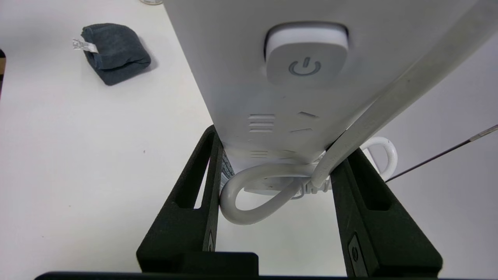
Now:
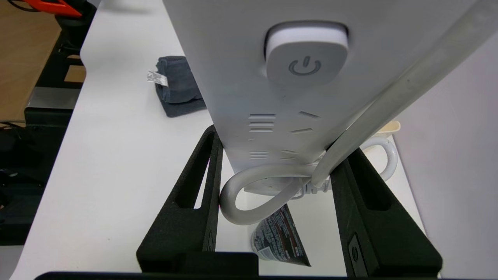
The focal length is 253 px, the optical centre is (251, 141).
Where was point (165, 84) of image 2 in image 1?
[95, 50]
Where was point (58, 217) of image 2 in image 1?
[11, 197]
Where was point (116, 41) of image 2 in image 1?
[32, 20]
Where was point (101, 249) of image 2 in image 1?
[64, 216]
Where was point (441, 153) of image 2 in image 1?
hidden
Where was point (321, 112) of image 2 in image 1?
on the gripper
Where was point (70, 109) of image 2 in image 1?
out of view
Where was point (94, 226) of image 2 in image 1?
[52, 198]
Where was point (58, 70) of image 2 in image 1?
out of view
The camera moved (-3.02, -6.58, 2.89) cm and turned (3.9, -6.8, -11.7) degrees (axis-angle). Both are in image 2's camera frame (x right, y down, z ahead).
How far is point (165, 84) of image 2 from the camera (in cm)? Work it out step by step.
Same point in image 1: (95, 50)
Lens distortion: small
With the camera's turn undone = (95, 50) rotated by (-3.9, 6.8, 11.7) degrees = (154, 49)
Disparity in y = 49 - 84 = -35 px
Pixels from centre = 49 - 141 = -92 px
Depth = (focal length * move down - pixels from centre * move ahead) / disparity = (253 * (-6.58) - (-92) * 2.89) / (-35) = (-1664.74 - (-265.88)) / (-35) = -1398.86 / (-35) = 40.0 cm
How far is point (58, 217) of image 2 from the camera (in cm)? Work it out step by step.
Same point in image 1: (11, 197)
Lens distortion: small
With the camera's turn undone = (11, 197) rotated by (-3.9, 6.8, 11.7) degrees = (53, 166)
Disparity in y = 166 - 217 = -51 px
Pixels from centre = 166 - 141 = 25 px
Depth = (focal length * move down - pixels from centre * move ahead) / disparity = (253 * (-6.58) - 25 * 2.89) / (-51) = (-1664.74 - 72.25) / (-51) = -1736.99 / (-51) = 34.1 cm
